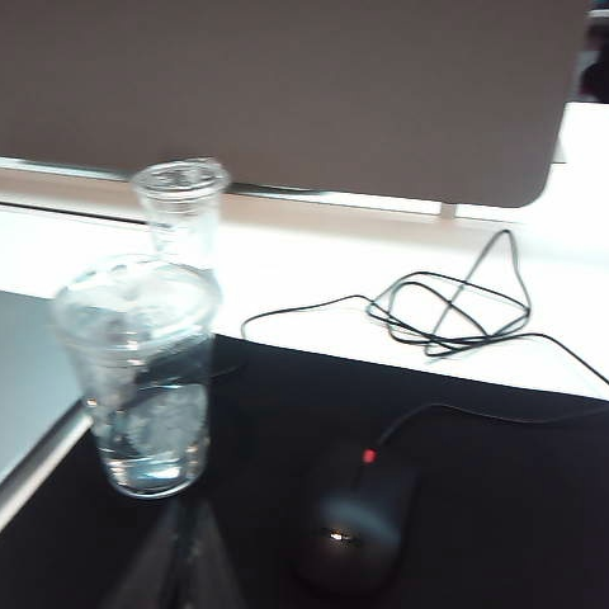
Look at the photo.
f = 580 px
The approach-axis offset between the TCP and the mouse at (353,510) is 0.14 meters.
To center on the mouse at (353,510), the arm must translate right.
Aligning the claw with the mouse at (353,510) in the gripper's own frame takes 0.06 meters to the right and 0.17 meters down.
